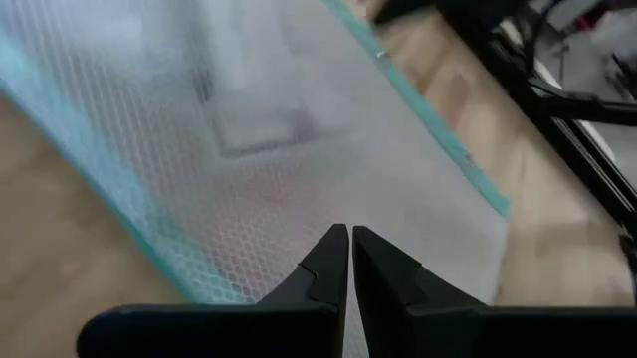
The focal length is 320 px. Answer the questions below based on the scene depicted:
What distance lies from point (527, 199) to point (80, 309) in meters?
0.374

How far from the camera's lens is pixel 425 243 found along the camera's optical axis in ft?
0.753

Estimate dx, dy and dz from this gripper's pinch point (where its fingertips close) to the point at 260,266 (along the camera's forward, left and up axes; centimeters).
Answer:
(5.1, 4.0, -2.3)

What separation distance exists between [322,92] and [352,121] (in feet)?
0.097

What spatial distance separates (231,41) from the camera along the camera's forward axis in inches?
7.92

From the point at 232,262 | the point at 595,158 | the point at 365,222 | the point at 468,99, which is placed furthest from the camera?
the point at 595,158

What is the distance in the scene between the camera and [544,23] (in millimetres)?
376

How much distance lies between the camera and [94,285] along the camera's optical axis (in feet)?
0.405

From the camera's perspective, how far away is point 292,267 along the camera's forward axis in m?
0.170

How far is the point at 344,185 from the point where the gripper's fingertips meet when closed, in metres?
0.100

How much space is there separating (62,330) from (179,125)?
98 mm

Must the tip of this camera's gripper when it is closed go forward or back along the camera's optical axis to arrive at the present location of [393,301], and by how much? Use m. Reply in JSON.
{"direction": "back", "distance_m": 0.046}

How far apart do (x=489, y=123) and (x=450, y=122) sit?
7.4 centimetres

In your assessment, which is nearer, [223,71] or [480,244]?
[223,71]

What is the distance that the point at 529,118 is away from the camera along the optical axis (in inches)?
16.31

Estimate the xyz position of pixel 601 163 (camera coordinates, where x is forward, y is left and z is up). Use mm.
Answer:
(447, -394, 25)

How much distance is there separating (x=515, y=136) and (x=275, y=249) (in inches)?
13.21

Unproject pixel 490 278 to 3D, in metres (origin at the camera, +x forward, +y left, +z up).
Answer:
(0.255, -0.135, -0.078)

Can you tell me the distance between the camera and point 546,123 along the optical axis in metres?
0.410

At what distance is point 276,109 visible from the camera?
0.201 metres

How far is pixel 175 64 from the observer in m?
0.175

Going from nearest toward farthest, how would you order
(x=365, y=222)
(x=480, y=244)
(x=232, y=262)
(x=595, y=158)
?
(x=232, y=262) < (x=365, y=222) < (x=480, y=244) < (x=595, y=158)

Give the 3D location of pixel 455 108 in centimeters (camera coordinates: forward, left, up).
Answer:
(32.1, -13.4, 7.3)

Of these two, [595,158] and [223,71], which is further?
[595,158]

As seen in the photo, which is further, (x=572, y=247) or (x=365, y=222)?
(x=572, y=247)

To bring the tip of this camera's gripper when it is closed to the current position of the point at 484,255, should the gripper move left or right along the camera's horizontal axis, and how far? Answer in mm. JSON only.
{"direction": "right", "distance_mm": 123}

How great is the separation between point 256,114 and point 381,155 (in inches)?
3.83
